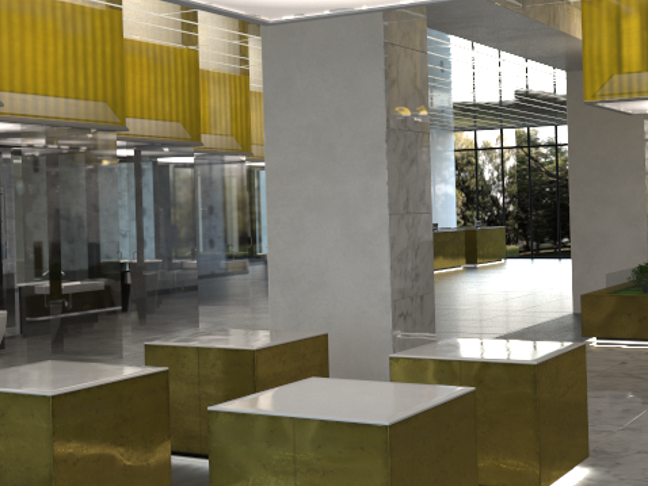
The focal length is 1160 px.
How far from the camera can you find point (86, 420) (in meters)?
8.58

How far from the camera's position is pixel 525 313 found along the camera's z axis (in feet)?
87.7

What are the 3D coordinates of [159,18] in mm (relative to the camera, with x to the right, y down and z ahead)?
(-2901, -3975, 20142)

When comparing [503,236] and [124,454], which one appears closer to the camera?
[124,454]

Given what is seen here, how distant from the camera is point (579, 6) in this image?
20980 mm

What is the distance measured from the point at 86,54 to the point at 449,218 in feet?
121

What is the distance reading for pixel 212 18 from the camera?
2041 centimetres

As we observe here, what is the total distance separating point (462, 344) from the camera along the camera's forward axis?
1101 cm

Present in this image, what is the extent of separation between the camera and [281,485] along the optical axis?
7392mm

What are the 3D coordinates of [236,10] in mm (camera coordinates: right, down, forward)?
(-742, -1976, 9743)

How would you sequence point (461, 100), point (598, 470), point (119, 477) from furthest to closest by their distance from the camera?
point (461, 100), point (598, 470), point (119, 477)

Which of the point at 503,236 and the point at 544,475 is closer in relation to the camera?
the point at 544,475

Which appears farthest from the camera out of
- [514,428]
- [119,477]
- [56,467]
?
[514,428]

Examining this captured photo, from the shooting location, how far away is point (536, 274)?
137ft

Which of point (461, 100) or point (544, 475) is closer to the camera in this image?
point (544, 475)

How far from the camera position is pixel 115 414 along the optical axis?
892 centimetres

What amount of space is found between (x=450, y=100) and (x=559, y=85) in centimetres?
449

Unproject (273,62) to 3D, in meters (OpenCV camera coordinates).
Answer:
(-0.63, -2.21, 14.18)

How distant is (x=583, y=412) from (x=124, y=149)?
56.4 ft

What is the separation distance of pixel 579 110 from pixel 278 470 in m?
20.4

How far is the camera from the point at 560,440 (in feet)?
33.8

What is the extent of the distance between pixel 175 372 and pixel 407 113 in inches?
185

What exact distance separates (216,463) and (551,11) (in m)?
13.9
